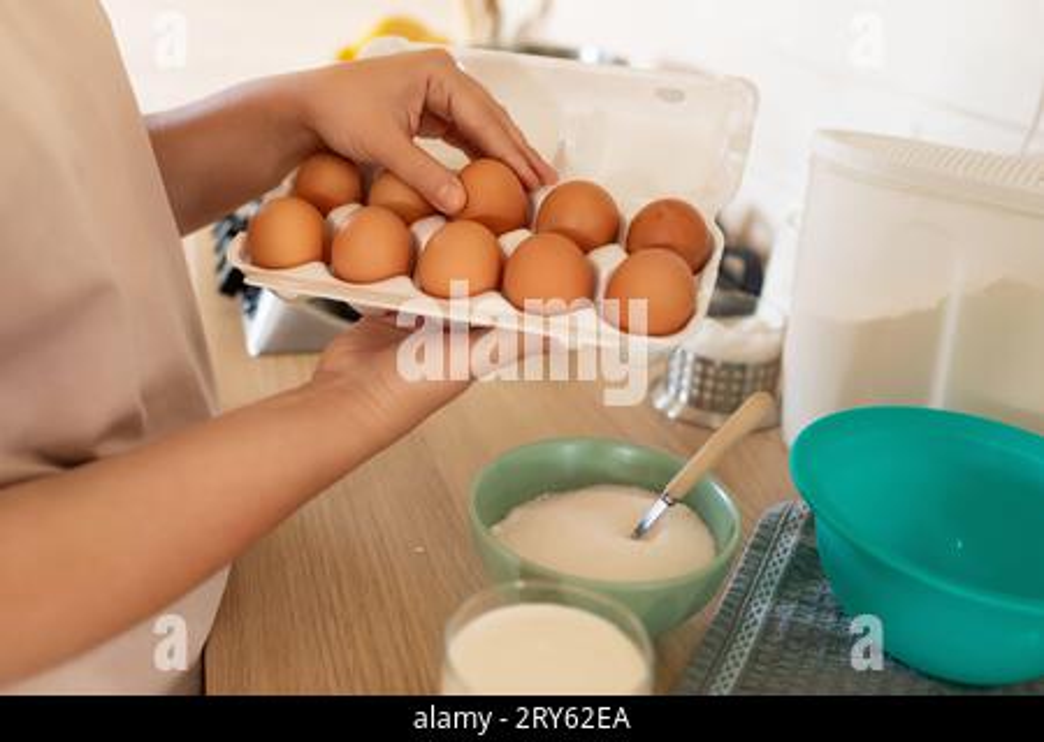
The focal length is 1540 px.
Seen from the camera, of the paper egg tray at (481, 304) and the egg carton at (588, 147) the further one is the egg carton.
